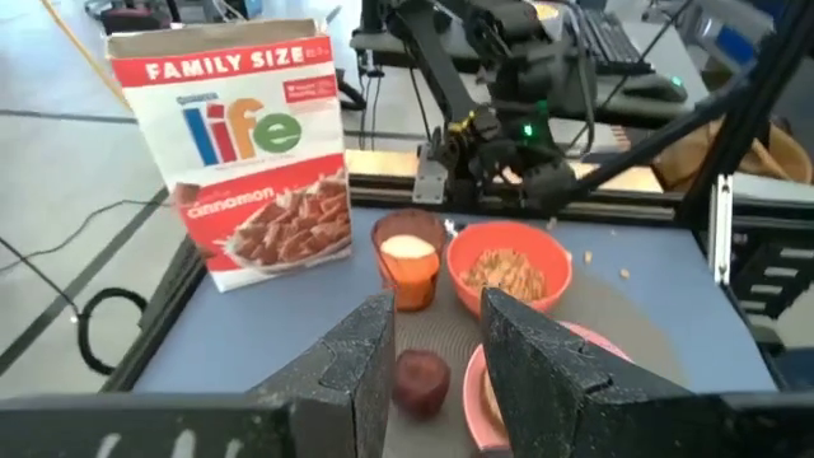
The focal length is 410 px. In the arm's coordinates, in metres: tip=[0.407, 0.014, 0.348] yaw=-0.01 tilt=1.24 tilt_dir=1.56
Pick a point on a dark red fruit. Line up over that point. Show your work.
Dark red fruit: pixel (420, 379)
Spot straight below the gripper: below the picture
Offset right in the picture ≈ -0.005 m
Offset up in the picture ≈ 0.144 m
Picture right, in the arm's axes = (cos(yaw), sin(yaw)) = (cos(-0.01), sin(-0.01)) = (1.000, -0.010)
Picture up, in the arm's axes = (-sin(yaw), cos(yaw)) = (0.010, 1.000)
Move = offset right × picture right + offset up × picture up = -0.005 × (1.000, -0.010) + 0.144 × (0.010, 1.000) = (-0.004, 0.144) m
Target = tip + move = (0.407, 0.014) + (-0.004, 0.144) = (0.403, 0.158) m
Length of the move = √((-0.004)² + 0.144²) = 0.144 m
Lined up before the move (within 0.02 m)? 0.144 ≥ 0.02, so no
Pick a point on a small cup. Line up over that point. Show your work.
Small cup: pixel (410, 260)
Spot straight below the gripper: below the picture
Offset right in the picture ≈ -0.015 m
Offset up in the picture ≈ 0.266 m
Picture right, in the arm's axes = (cos(yaw), sin(yaw)) = (cos(-0.01), sin(-0.01)) = (1.000, -0.010)
Picture up, in the arm's axes = (-sin(yaw), cos(yaw)) = (0.010, 1.000)
Move = offset right × picture right + offset up × picture up = -0.015 × (1.000, -0.010) + 0.266 × (0.010, 1.000) = (-0.012, 0.266) m
Target = tip + move = (0.407, 0.014) + (-0.012, 0.266) = (0.395, 0.280) m
Length of the move = √((-0.012)² + 0.266²) = 0.266 m
Lined up before the move (within 0.02 m)? 0.266 ≥ 0.02, so no
